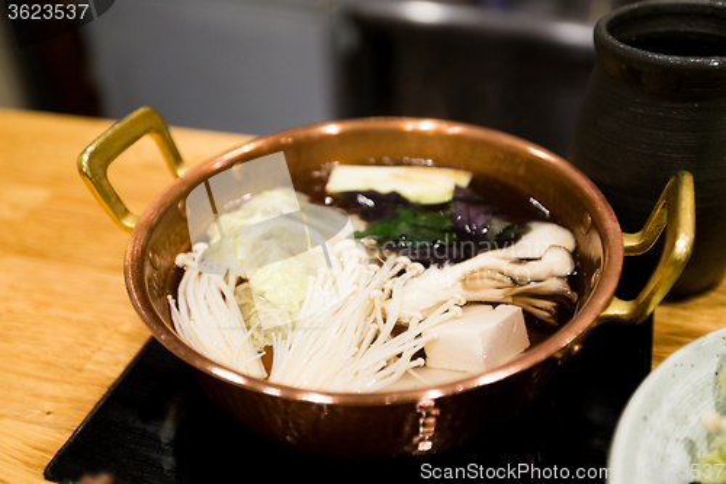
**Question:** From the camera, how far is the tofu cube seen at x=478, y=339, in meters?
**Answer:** Around 0.313 m.

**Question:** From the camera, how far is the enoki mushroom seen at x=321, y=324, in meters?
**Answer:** Around 0.344 m.

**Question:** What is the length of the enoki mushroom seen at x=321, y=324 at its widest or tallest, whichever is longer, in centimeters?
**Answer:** Around 11.7 cm.

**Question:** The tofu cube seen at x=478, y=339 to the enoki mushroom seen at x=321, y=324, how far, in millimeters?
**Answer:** Around 68 mm.

